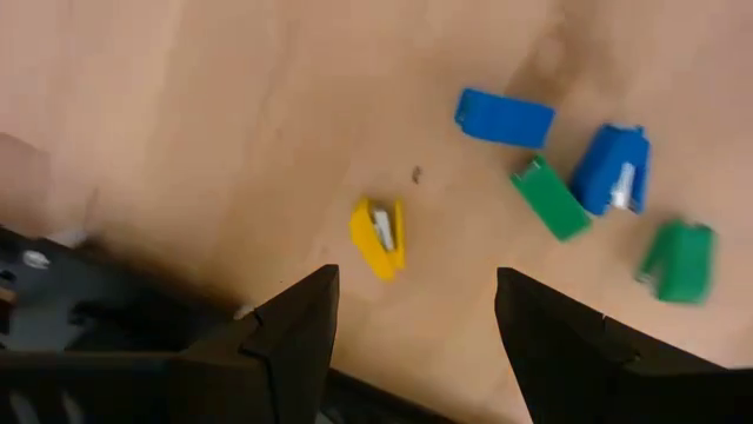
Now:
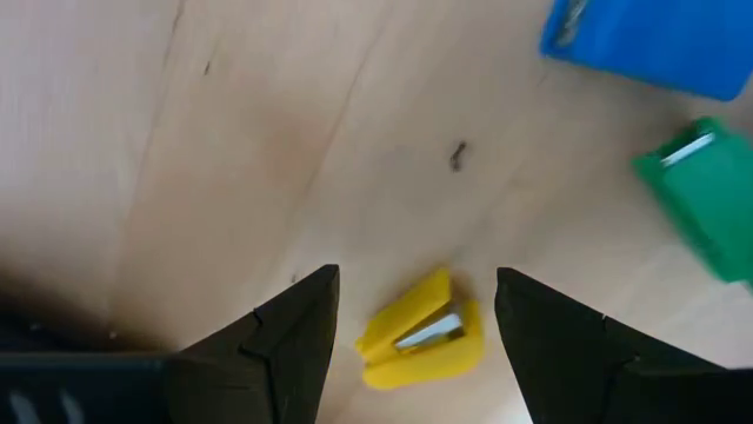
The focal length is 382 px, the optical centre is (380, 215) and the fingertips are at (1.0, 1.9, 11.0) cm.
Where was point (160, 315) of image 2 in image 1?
[240, 277]
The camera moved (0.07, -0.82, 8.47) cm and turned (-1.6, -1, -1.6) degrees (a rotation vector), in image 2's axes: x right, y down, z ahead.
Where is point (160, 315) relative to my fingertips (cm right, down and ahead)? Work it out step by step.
In image 1: (240, 277)
Lens distortion: small
With the camera's turn undone = (240, 277) rotated by (1.6, 1, 1.6) degrees = (247, 262)
Shift in x = 247 − 160 = 87 px
Pixels from centre = 247 − 380 = -133 px
Depth = (focal length × move right − pixels from centre × move ahead) ÷ shift = (382 × 0.07 − (-133) × 8.47) ÷ 87 = (26.74 − (-1126.51)) ÷ 87 = 1153.25 ÷ 87 = 13.3 cm
Right of the camera = (x − centre x) × depth ÷ focal length = (160 − 380) × 13.3 ÷ 382 = -7.7 cm
Down from the camera = (y − centre y) × depth ÷ focal length = (315 − 215) × 13.3 ÷ 382 = 3.5 cm
Offset = (right, down, depth) − fingertips = (-7.7, 3.5, 13.3) − (1.0, 1.9, 11.0) = (-8.7, 1.6, 2.3) cm
Between the fingers? no
